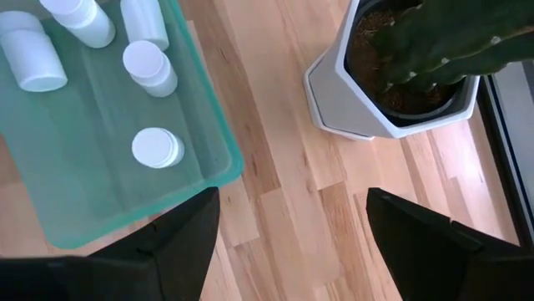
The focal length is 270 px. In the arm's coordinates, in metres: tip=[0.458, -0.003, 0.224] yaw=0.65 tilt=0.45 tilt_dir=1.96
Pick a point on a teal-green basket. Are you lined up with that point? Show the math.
Teal-green basket: pixel (69, 128)
Where the gripper would land: (257, 180)
Gap right in the image ≈ -0.214 m
Gap up in the image ≈ 0.057 m
Image right, in the arm's axes = (cos(yaw), sin(yaw)) = (cos(0.65), sin(0.65)) = (0.796, 0.605)
Image up, in the arm's axes = (-sin(yaw), cos(yaw)) = (-0.605, 0.796)
Move = gap right · image right + gap up · image up = -0.214 · (0.796, 0.605) + 0.057 · (-0.605, 0.796) = (-0.205, -0.084) m
Goal = tip + move = (0.458, -0.003) + (-0.205, -0.084) = (0.253, -0.087) m
Distance to move = √((-0.205)² + (-0.084)²) = 0.222 m
Lined up (within 0.02 m)? 0.222 ≥ 0.02, so no
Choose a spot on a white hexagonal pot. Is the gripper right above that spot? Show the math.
White hexagonal pot: pixel (347, 115)
Where the gripper would land: (257, 180)
Gap right in the image ≈ 0.080 m
Gap up in the image ≈ 0.065 m
Image right, in the arm's axes = (cos(yaw), sin(yaw)) = (cos(0.65), sin(0.65)) = (0.796, 0.605)
Image up, in the arm's axes = (-sin(yaw), cos(yaw)) = (-0.605, 0.796)
Move = gap right · image right + gap up · image up = 0.080 · (0.796, 0.605) + 0.065 · (-0.605, 0.796) = (0.024, 0.100) m
Goal = tip + move = (0.458, -0.003) + (0.024, 0.100) = (0.482, 0.097) m
Distance to move = √(0.024² + 0.100²) = 0.103 m
Lined up (within 0.02 m)? 0.103 ≥ 0.02, so no
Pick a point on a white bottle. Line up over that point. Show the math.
White bottle: pixel (148, 12)
Where the gripper would land: (257, 180)
Gap right in the image ≈ -0.122 m
Gap up in the image ≈ 0.178 m
Image right, in the arm's axes = (cos(yaw), sin(yaw)) = (cos(0.65), sin(0.65)) = (0.796, 0.605)
Image up, in the arm's axes = (-sin(yaw), cos(yaw)) = (-0.605, 0.796)
Move = gap right · image right + gap up · image up = -0.122 · (0.796, 0.605) + 0.178 · (-0.605, 0.796) = (-0.205, 0.068) m
Goal = tip + move = (0.458, -0.003) + (-0.205, 0.068) = (0.253, 0.065) m
Distance to move = √((-0.205)² + 0.068²) = 0.216 m
Lined up before moving (within 0.02 m)? 0.216 ≥ 0.02, so no
